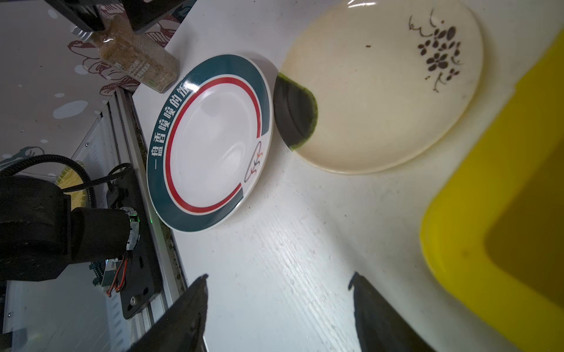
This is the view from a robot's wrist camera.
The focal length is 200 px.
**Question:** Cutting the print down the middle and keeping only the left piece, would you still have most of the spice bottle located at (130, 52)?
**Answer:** yes

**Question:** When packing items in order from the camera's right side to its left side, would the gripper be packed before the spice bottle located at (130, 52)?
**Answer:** yes

